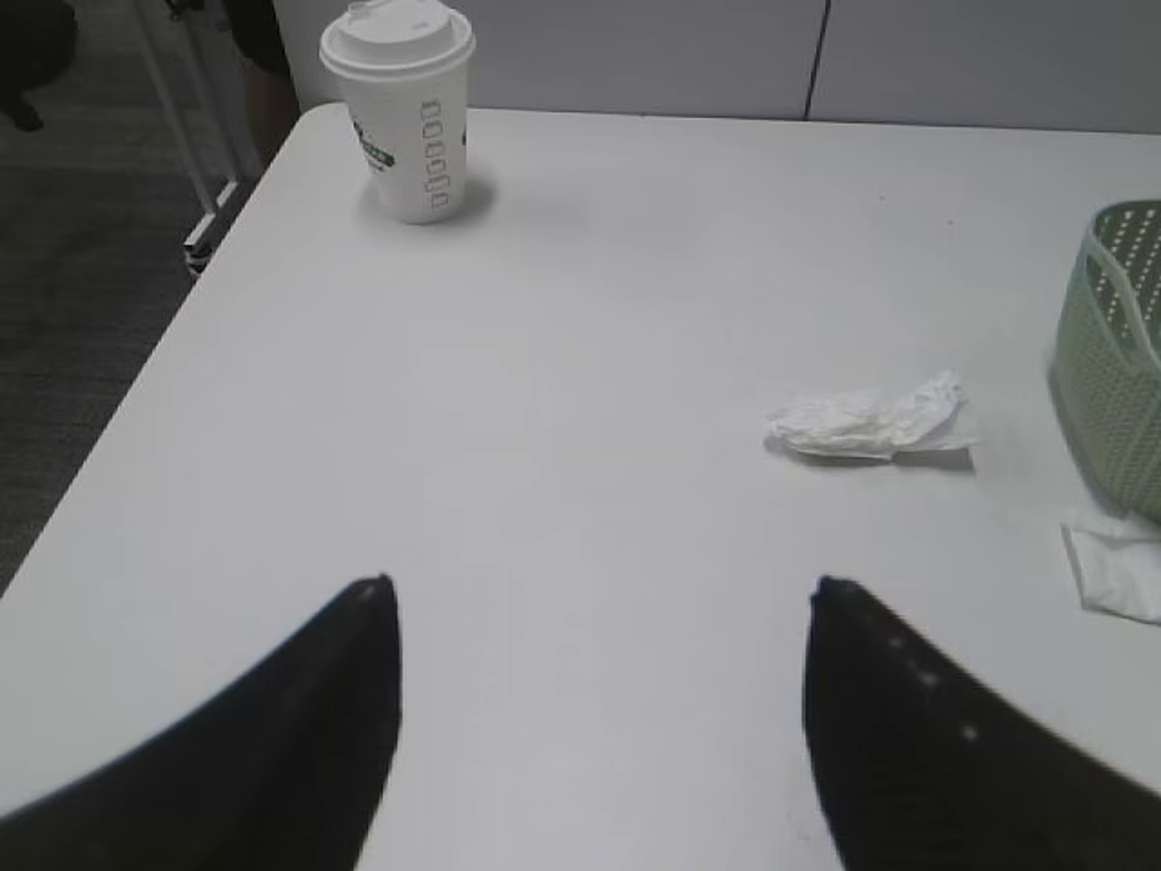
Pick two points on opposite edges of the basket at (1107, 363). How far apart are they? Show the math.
True size: about 14.3 cm
Opposite edges: (1106, 207), (1106, 494)
Apparent size = 494 - 207 = 287 px
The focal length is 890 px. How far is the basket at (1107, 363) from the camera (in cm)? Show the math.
Depth = focal length * true size / apparent size = 890 * 14.3 / 287 = 44.3 cm
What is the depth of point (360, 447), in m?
0.458
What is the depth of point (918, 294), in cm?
54.9
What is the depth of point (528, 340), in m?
0.515
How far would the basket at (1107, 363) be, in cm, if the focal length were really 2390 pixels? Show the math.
Depth = focal length * true size / apparent size = 2390 * 14.3 / 287 = 119.1 cm
